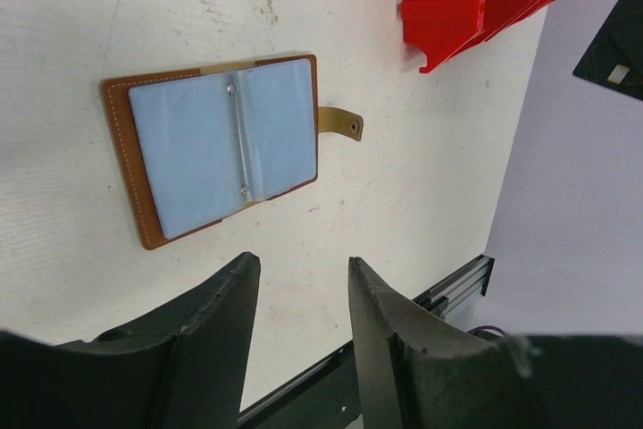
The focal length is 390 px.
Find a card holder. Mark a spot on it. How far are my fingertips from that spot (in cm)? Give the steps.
Where the fingertips would meet: at (301, 263), depth ≈ 14.9 cm
Card holder: at (215, 125), depth ≈ 25.3 cm
Forward = object depth − fingertip depth = 25.3 − 14.9 = 10.4 cm
Right of the fingertips ≈ -6.0 cm
Down from the fingertips ≈ -7.8 cm
Straight-line distance = √(forward² + right² + down²) = √(10.4² + (-6.0)² + (-7.8)²) = 14.3 cm
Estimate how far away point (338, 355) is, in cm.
48.1
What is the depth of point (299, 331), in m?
0.40
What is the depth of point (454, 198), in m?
0.59
